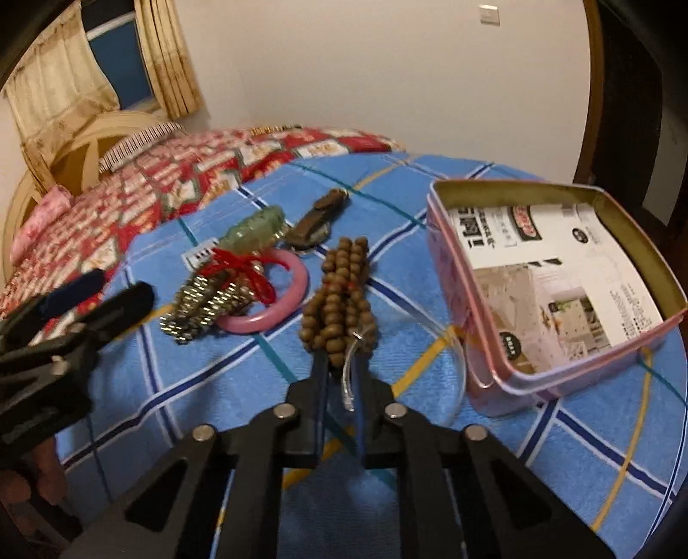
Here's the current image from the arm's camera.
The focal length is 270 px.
quick q: pixel (523,318) under 57 mm from the cam?
no

From this vantage point, how far off is pixel (424,238)? Measure in millimeters.
197 mm

Pixel (365,69) or pixel (321,273): which one is nearer the camera?
pixel (321,273)

How long would a straight line from pixel (424,238) to pixel (365,69) be? Measure in millimeters.
1417 mm

